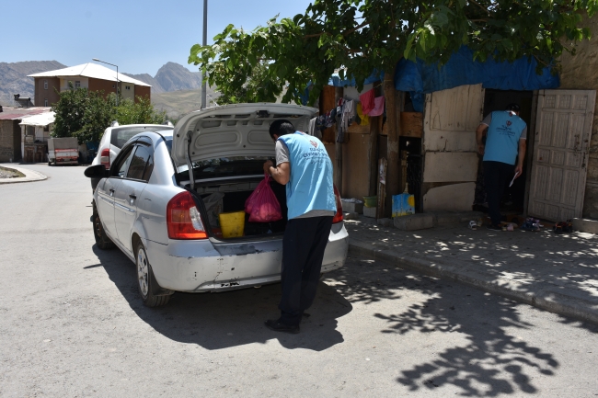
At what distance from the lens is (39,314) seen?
5.16m

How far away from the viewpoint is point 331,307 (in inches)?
215

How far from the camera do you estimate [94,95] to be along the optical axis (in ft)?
147

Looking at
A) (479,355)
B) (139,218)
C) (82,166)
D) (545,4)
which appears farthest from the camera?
(82,166)

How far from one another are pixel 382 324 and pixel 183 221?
1.99 m

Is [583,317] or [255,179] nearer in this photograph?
[583,317]

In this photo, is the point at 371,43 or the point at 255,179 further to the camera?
the point at 371,43

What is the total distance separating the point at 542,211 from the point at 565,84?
210 cm

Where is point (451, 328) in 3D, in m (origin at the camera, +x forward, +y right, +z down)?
(4.84, 1.34, 1.14)

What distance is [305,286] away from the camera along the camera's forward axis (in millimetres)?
4895

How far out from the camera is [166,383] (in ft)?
12.5

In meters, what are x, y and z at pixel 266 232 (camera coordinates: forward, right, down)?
(5.63, -0.33, 0.34)

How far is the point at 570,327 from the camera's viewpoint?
15.9 ft

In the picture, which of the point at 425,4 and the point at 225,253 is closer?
the point at 225,253

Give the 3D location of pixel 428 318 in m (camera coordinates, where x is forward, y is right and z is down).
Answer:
(5.11, 1.20, 1.11)

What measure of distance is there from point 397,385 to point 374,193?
7021mm

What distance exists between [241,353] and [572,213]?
21.3 ft

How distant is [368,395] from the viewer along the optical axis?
11.9ft

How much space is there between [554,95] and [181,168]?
21.3 feet

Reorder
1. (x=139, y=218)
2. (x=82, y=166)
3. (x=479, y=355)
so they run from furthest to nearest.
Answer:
(x=82, y=166), (x=139, y=218), (x=479, y=355)

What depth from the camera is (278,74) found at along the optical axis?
813 centimetres

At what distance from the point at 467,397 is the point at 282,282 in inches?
71.6

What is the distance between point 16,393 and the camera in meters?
3.67
